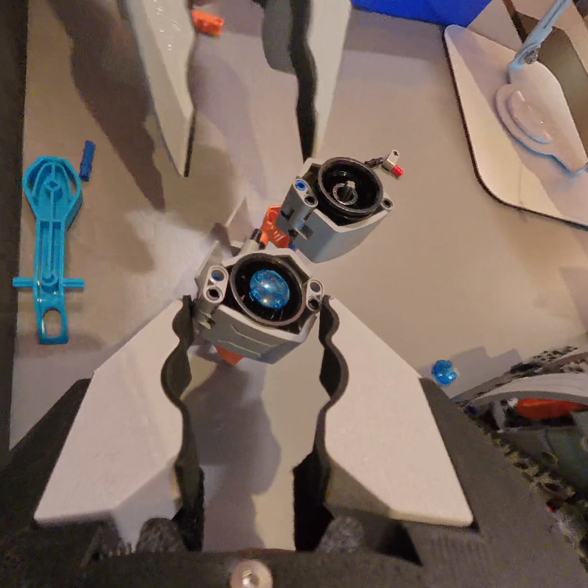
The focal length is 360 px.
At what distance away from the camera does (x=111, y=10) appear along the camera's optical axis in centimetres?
24.9

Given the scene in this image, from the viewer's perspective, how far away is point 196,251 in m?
0.203

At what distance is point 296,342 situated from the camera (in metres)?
0.129

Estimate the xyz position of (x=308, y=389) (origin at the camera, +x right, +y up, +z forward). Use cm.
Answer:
(0.7, -5.5, 19.7)

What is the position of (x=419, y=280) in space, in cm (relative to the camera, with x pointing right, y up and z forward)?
(8.6, 0.6, 26.8)

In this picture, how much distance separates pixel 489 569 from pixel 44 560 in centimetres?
6.8

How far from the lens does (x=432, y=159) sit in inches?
13.09

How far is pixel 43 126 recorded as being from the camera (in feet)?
0.637

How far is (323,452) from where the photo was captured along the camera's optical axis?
7.1 centimetres

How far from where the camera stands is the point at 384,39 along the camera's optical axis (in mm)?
378

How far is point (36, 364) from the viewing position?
14.6 cm

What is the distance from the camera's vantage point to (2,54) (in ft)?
0.608

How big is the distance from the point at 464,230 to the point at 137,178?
0.247 m

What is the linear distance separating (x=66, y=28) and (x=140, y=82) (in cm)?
5.3

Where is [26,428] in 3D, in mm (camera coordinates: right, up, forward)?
(-113, -57, 134)
